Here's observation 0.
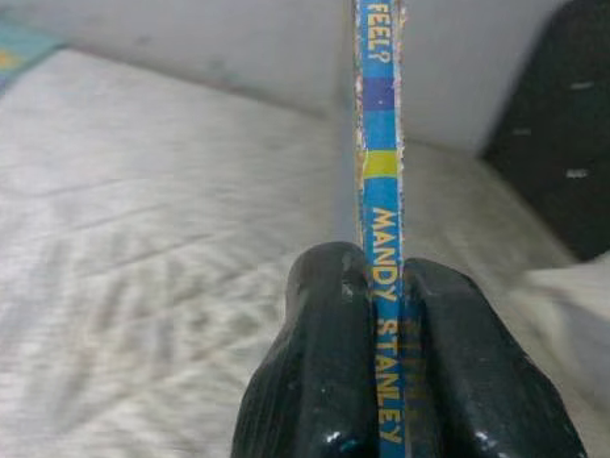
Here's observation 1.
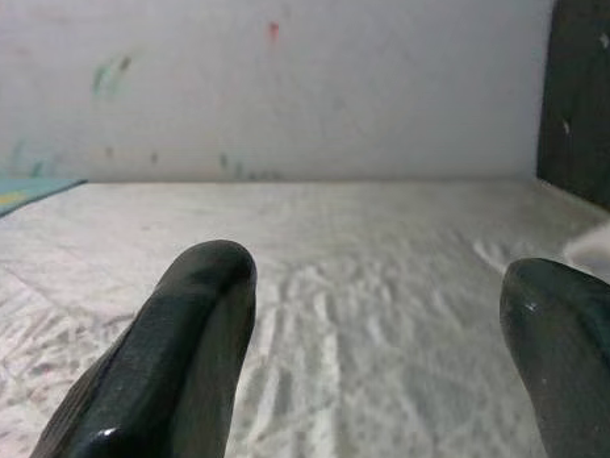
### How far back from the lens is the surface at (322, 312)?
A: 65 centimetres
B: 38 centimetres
A

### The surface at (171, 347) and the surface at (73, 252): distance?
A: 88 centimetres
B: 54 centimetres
A

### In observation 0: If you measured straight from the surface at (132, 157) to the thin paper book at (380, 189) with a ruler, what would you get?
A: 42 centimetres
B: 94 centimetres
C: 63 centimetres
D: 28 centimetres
B

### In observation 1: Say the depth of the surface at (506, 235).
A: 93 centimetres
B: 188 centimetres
A

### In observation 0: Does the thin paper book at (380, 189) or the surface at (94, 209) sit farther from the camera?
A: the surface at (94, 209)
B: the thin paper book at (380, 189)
A

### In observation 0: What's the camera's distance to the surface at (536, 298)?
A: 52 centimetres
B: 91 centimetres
B

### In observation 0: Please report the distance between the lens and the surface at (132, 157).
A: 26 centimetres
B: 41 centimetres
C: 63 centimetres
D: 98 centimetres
D

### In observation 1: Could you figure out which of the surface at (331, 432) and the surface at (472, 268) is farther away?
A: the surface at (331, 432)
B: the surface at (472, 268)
B

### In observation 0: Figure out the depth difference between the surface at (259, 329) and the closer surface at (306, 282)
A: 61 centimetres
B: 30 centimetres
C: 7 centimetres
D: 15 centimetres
A

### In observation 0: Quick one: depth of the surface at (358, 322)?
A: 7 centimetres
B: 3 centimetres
A

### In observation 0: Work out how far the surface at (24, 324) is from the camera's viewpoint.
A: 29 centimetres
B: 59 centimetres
B

